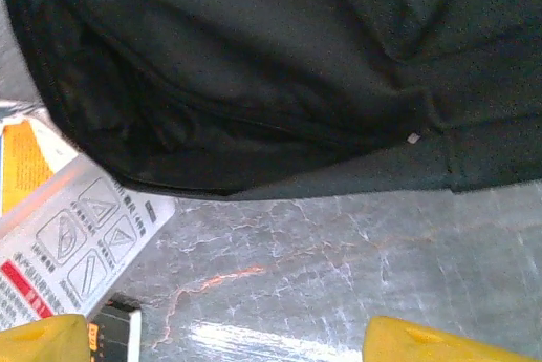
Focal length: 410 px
Question: Report the bag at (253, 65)'s offset above or below the gripper's aim line in the gripper frame.
Answer: up by 3.5 cm

Question: How far do I need to slide sideways to line up with the bag?
Answer: right by 1.3 cm

Question: Which way must you shift to be aligned with the black book: left or right?
Answer: left

Question: What forward distance along the gripper's axis separates the fingertips from the bag?
Answer: 13.6 cm

Question: What is the distance between the camera and the black book?
Answer: 33.4 cm

